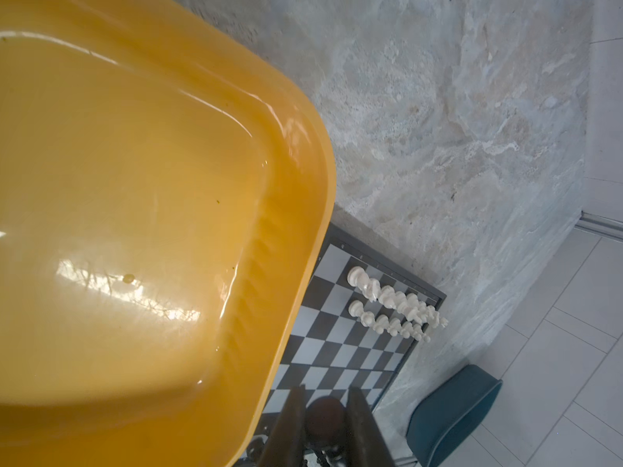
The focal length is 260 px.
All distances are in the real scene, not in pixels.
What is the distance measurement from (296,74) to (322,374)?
255 millimetres

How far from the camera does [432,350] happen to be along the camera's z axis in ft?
1.490

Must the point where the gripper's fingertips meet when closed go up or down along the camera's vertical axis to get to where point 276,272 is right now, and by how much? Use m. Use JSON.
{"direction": "up", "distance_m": 0.032}

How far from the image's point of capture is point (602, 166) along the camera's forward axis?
519 millimetres

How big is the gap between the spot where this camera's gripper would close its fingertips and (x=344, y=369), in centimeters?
21.8

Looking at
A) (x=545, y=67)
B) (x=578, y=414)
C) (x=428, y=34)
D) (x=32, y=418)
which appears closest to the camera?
(x=32, y=418)

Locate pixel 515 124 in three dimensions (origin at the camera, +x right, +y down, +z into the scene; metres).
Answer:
(0.257, -0.127, 0.327)

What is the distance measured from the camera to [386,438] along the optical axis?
1.638 feet

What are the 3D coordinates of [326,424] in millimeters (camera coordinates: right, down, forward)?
(5, 52, 73)

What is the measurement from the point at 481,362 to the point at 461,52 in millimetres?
734

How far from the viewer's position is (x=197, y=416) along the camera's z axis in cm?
20.0

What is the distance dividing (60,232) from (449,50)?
30.3 cm

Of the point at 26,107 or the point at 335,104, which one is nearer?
the point at 26,107

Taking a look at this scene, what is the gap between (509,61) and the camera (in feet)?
0.910

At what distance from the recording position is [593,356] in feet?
1.823

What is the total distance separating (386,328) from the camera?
296 millimetres

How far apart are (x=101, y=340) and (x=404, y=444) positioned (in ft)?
2.202

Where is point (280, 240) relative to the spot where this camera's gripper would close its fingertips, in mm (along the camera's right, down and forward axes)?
(-22, -51, 76)

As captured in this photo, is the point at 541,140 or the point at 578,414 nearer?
the point at 541,140

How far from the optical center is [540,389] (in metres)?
0.587

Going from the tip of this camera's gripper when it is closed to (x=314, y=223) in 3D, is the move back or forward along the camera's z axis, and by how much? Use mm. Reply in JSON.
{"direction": "forward", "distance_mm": 52}

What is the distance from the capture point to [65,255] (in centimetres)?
14.2

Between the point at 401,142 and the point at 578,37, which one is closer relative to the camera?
the point at 401,142

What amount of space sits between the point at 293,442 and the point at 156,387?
18.6cm

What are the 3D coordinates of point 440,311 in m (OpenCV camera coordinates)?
(0.211, 0.122, 0.413)

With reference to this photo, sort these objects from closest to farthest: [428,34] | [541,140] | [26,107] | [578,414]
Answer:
[26,107] → [428,34] → [541,140] → [578,414]

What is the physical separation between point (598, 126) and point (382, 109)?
0.530 m
